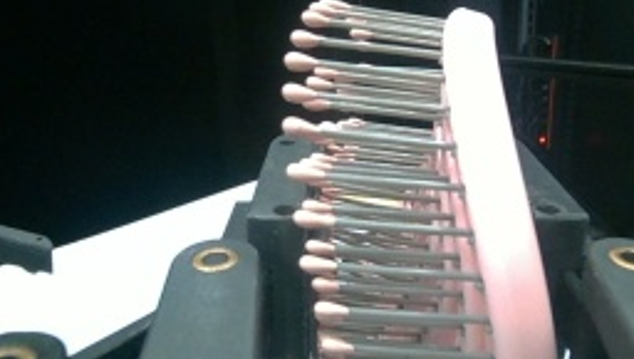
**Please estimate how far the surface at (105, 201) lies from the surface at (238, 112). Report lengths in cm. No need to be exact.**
42 centimeters

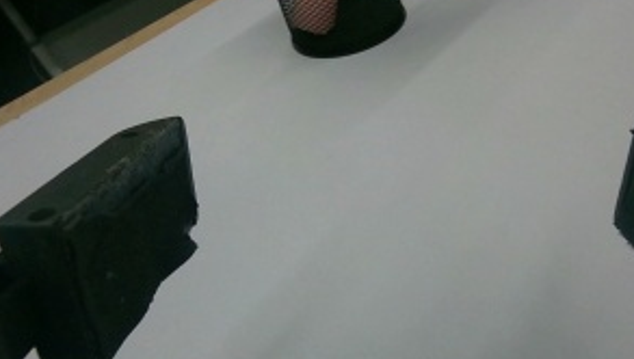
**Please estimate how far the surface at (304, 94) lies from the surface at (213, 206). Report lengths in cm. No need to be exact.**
9 centimeters

